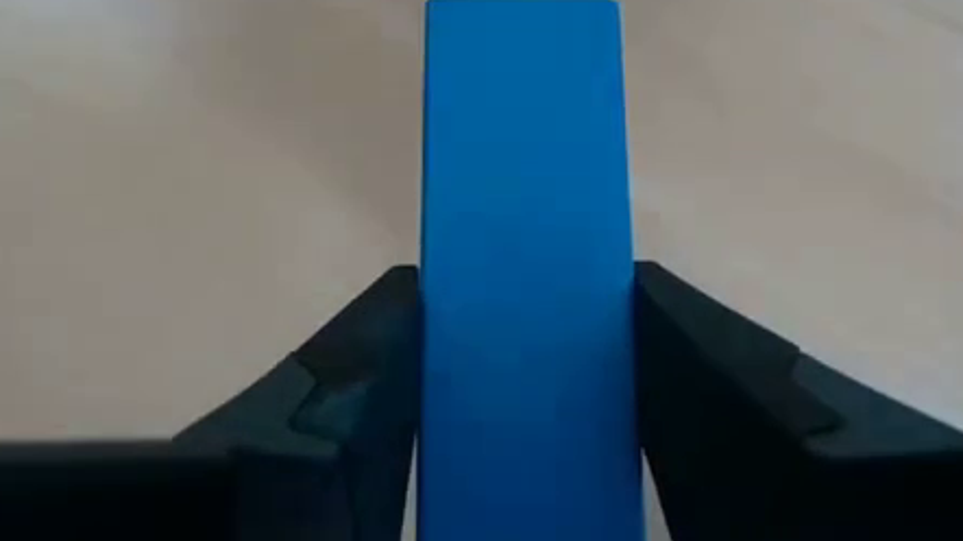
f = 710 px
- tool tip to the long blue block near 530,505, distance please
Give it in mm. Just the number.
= 29
